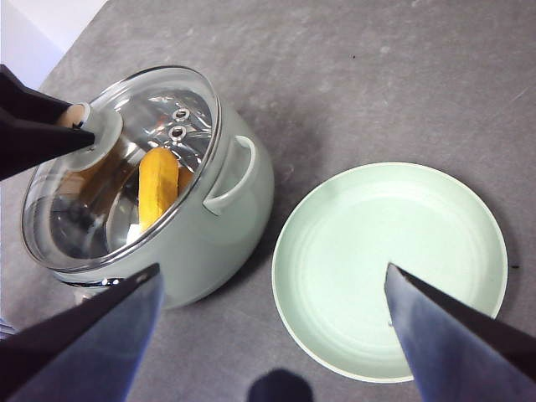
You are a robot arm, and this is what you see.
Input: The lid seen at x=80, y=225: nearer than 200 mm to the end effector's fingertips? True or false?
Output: false
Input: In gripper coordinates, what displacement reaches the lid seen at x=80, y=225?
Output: 216 mm to the left; 108 mm down; 269 mm forward
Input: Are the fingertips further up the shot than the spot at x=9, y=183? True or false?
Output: false
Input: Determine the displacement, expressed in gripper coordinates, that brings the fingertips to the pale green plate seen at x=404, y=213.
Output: 125 mm to the right; 71 mm down; 217 mm forward
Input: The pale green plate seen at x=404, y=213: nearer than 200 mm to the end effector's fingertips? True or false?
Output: false
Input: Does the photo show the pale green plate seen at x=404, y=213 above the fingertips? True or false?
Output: true
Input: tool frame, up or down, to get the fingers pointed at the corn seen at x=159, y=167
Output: down
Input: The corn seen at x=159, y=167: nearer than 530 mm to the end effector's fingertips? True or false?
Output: true
